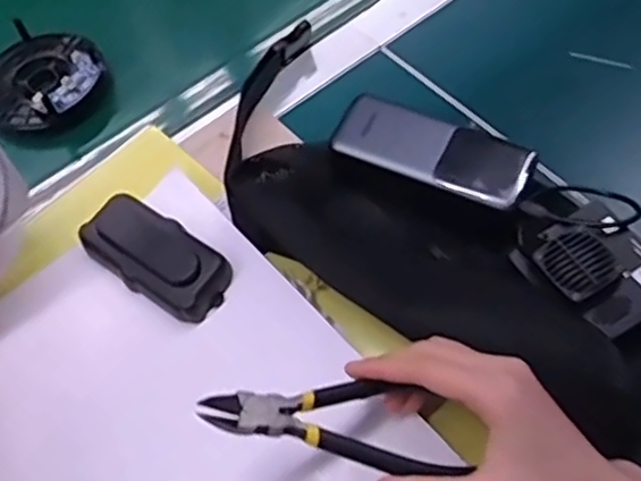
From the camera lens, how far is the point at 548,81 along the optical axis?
724 millimetres

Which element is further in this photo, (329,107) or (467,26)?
(467,26)

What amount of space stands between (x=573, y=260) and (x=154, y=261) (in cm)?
25.9

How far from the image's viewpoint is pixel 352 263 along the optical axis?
1.517 ft

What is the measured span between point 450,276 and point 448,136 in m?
0.093

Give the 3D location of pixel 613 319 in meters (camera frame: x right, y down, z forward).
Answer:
(0.169, 0.046, 0.420)

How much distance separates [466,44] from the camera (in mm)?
739

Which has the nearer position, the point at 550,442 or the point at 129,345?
the point at 550,442

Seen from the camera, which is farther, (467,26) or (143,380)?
(467,26)

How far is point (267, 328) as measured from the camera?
1.510ft

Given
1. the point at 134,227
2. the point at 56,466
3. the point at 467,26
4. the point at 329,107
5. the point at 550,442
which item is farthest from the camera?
the point at 467,26

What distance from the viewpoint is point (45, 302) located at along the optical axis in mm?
485

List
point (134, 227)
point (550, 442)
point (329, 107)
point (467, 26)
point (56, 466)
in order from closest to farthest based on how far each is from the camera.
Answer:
point (550, 442) < point (56, 466) < point (134, 227) < point (329, 107) < point (467, 26)

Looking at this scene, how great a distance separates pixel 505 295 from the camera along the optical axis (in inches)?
16.59

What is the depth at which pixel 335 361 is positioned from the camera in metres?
0.443

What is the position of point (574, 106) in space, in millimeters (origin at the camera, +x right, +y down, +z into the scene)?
(254, -135, 727)

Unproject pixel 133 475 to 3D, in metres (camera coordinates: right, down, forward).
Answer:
(-0.115, 0.144, 0.435)

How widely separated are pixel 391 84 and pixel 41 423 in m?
0.356

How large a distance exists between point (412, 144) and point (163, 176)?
176mm

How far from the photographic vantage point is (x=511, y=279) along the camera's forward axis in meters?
0.427

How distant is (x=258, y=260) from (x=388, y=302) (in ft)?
0.300

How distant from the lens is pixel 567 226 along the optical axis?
45.0cm

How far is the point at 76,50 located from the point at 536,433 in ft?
1.468
